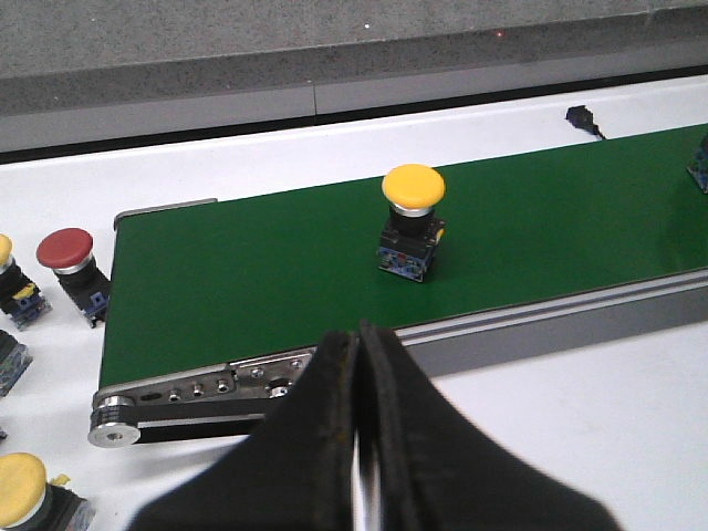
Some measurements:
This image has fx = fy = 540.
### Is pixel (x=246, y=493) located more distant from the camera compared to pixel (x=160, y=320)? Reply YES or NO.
NO

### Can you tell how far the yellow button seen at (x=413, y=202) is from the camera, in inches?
12.2 inches

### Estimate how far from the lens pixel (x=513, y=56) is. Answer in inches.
23.6 inches

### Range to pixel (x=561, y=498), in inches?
2.4 inches

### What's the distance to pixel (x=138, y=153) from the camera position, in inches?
23.1 inches

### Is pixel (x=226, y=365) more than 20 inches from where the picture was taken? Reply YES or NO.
NO

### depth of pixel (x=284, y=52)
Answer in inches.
21.6 inches

